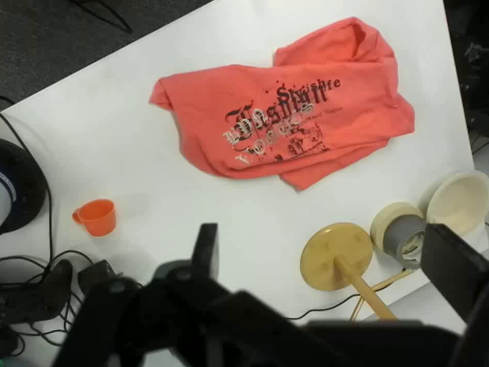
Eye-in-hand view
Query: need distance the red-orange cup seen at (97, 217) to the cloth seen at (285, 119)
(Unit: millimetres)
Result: 357
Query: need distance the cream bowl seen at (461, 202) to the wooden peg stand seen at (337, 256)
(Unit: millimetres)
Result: 287
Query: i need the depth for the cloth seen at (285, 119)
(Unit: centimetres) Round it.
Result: 66
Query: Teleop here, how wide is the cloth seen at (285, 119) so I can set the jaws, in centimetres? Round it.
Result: 24
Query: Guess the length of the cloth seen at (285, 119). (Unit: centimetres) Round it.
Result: 40
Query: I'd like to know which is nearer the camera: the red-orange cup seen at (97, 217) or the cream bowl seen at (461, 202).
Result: red-orange cup
